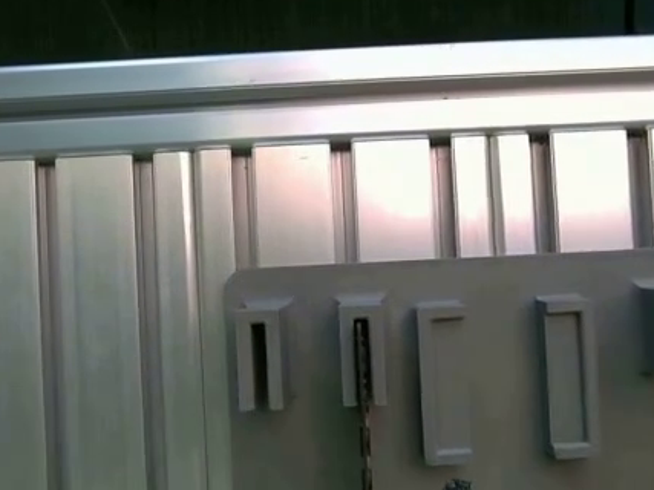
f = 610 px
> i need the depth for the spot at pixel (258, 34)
About 107.1 centimeters.
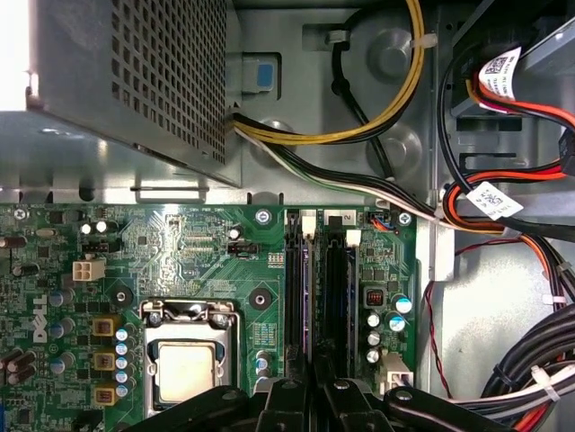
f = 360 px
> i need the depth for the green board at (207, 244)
About 18.8 centimeters.
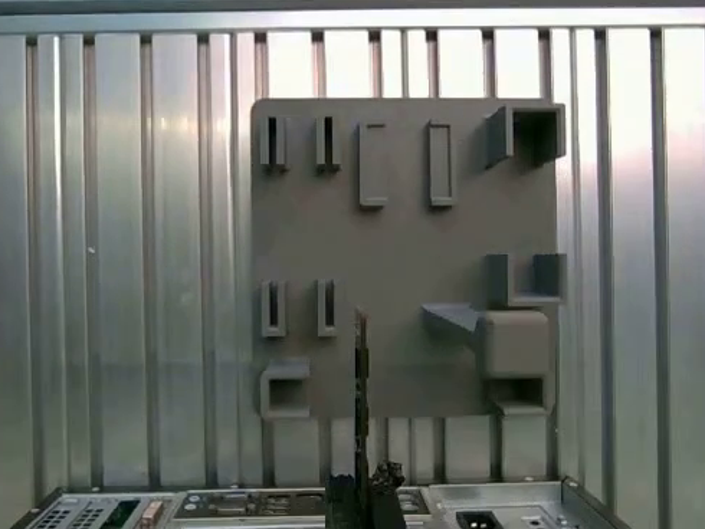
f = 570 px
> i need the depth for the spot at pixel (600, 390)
About 40.5 centimeters.
